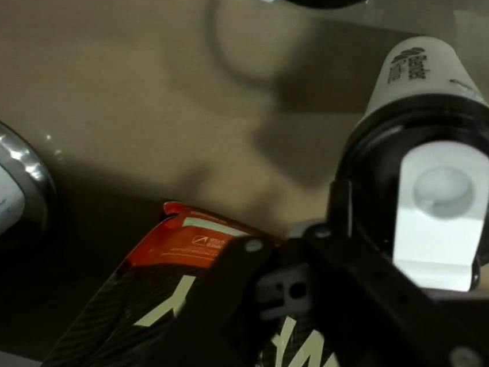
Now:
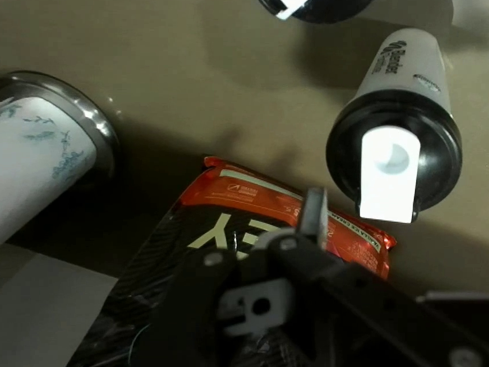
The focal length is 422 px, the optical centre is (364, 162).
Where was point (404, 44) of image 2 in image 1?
[421, 50]
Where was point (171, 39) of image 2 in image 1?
[122, 56]
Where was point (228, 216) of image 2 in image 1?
[191, 278]
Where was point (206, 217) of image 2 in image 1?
[162, 281]
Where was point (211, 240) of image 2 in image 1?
[168, 313]
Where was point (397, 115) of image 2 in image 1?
[442, 128]
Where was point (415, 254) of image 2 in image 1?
hidden
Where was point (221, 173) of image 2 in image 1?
[184, 222]
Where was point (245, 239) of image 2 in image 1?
hidden
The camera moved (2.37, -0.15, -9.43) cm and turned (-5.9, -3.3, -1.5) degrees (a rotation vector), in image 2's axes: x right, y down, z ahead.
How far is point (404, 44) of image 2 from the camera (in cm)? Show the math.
In image 1: (421, 50)
Lens distortion: small
Without the rotation = (421, 50) rotated by (5.9, 3.3, 1.5) degrees = (452, 3)
Parallax in x = 452 − 404 = 48 px
Pixels from centre = 452 − 364 = 88 px
Depth = (focal length × move right − pixels from centre × move ahead) ÷ parallax = (422 × 2.37 − 88 × (-9.43)) ÷ 48 = (1000.14 − (-829.84)) ÷ 48 = 1829.98 ÷ 48 = 38.1 cm
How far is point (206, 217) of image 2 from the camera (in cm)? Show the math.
In image 1: (162, 281)
Lens distortion: small
Without the rotation = (162, 281) rotated by (5.9, 3.3, 1.5) degrees = (193, 228)
Parallax in x = 193 − 206 = -13 px
Pixels from centre = 193 − 364 = -171 px
Depth = (focal length × move right − pixels from centre × move ahead) ÷ parallax = (422 × 2.37 − (-171) × (-9.43)) ÷ (-13) = (1000.14 − 1612.53) ÷ (-13) = -612.39 ÷ (-13) = 47.1 cm
